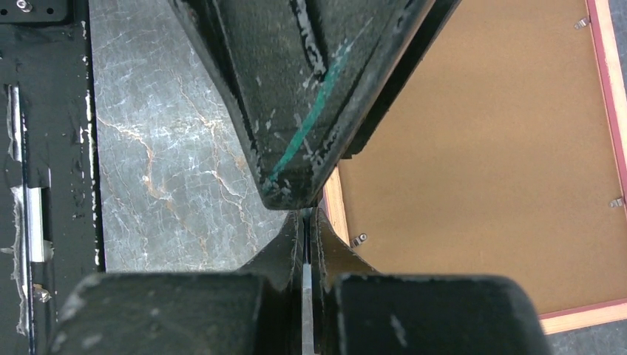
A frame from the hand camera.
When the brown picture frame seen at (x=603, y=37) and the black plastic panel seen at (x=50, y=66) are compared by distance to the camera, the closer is the black plastic panel.
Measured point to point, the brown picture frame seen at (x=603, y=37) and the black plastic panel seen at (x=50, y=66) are 0.58 metres apart.
